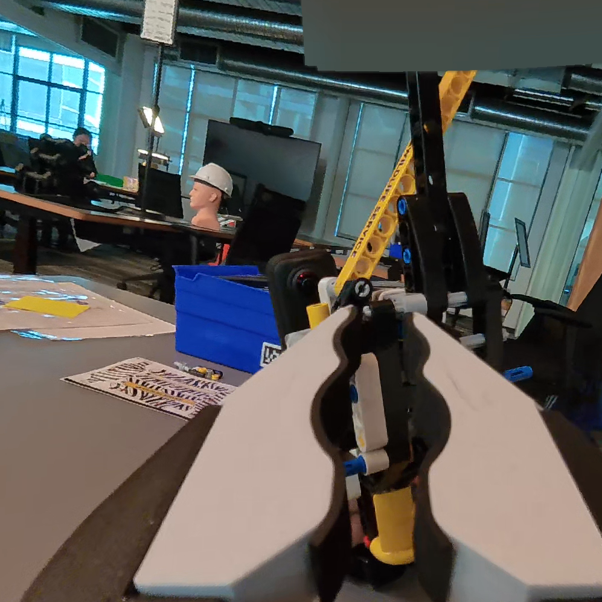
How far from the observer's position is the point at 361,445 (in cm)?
15.4

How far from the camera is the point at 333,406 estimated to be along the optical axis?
3.92 inches

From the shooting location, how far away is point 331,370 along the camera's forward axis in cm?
10.4

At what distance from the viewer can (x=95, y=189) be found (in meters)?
2.780

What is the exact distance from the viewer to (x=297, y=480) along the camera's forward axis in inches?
3.05

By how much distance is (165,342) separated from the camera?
2.178ft

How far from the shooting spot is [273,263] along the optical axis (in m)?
0.320
